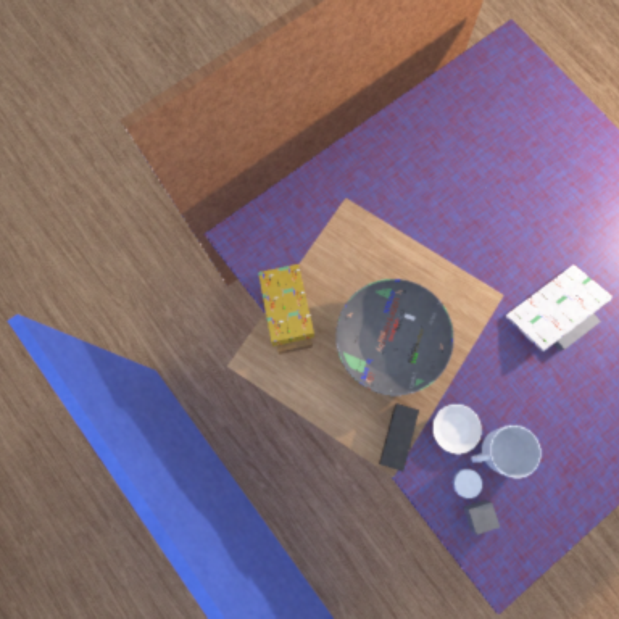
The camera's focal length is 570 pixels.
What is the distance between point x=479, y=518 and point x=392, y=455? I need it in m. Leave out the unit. 0.189
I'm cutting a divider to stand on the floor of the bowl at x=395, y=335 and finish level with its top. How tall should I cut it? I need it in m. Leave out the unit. 0.058
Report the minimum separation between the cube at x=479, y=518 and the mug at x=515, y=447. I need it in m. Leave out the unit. 0.054
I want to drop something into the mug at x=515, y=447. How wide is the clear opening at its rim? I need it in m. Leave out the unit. 0.088
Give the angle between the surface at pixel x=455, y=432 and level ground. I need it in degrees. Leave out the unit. 0
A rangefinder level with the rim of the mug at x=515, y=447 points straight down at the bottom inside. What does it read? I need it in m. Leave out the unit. 0.070
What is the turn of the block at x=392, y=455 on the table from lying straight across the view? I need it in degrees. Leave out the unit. 73
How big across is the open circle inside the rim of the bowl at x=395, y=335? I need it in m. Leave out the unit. 0.221
